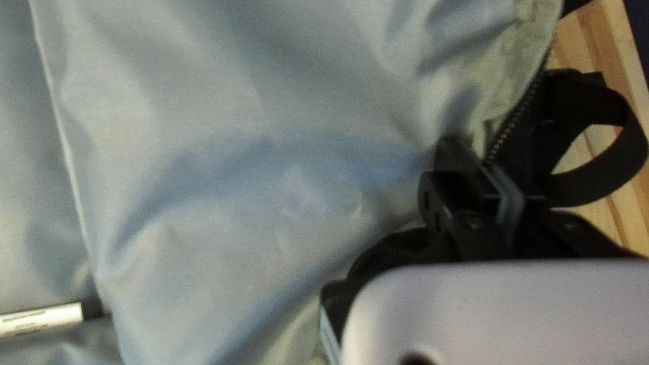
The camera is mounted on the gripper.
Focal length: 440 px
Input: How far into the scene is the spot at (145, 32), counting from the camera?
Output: about 0.156 m
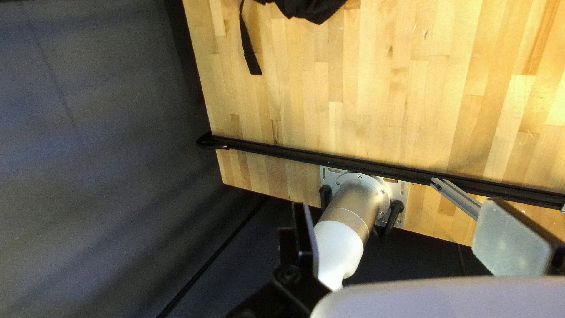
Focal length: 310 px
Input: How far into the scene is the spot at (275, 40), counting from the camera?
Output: about 0.640 m
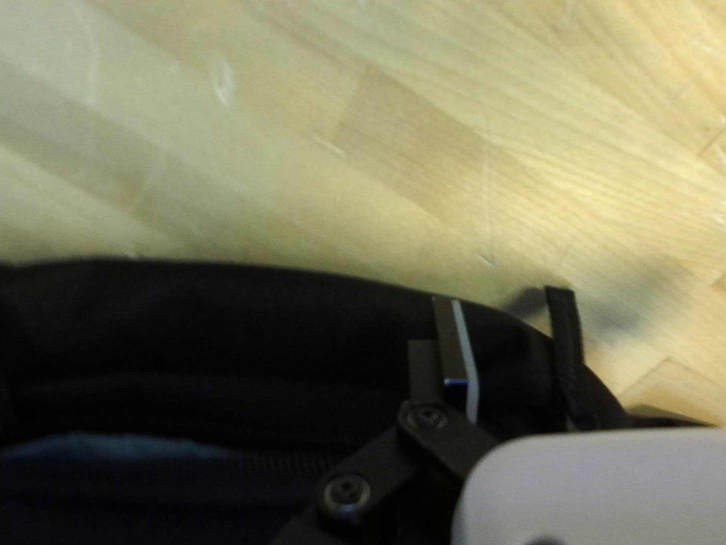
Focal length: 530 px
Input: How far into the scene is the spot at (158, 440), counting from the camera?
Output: about 0.166 m
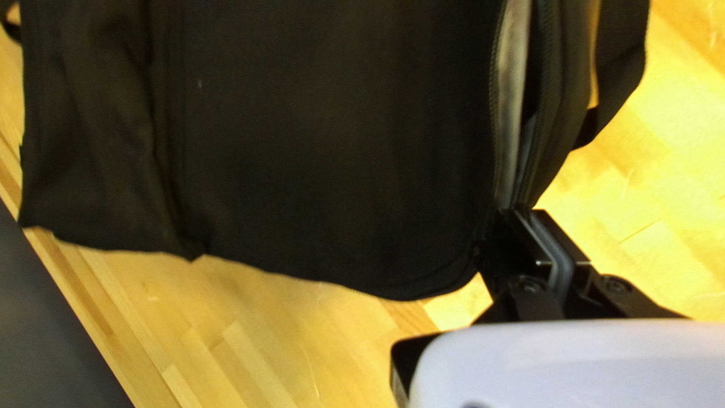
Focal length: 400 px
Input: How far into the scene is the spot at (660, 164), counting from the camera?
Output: about 0.245 m
